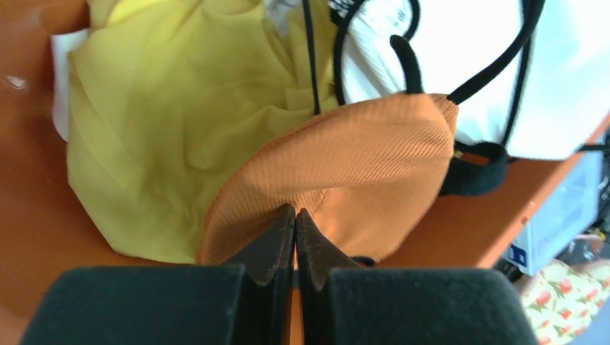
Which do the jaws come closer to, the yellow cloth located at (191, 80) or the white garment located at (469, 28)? yellow cloth
